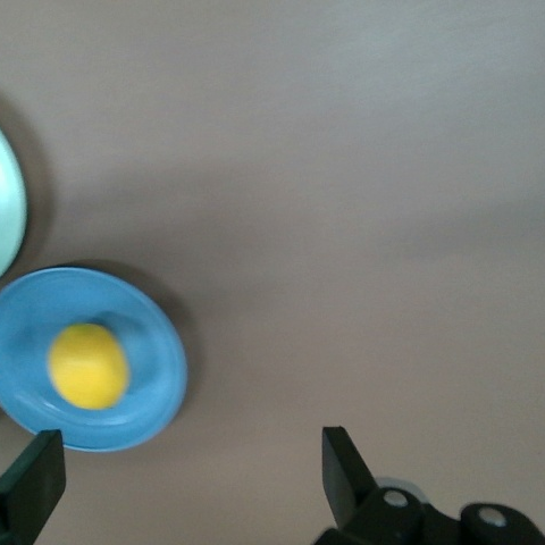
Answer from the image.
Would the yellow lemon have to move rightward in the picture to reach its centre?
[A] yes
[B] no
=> [A] yes
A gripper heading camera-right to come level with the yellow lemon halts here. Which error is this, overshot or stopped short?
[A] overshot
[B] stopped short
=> [A] overshot
